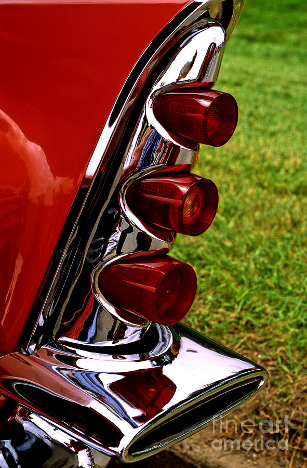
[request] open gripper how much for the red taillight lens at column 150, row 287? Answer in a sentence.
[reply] In reality, the red taillight lens at column 150, row 287 is 7.8 centimeters wide.
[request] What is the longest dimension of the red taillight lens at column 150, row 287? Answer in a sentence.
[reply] Tip to tip, the red taillight lens at column 150, row 287 measures about 12.0 centimeters.
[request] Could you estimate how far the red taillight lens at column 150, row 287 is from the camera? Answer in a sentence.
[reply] The red taillight lens at column 150, row 287 has a depth from the camera of 91.8 centimeters.
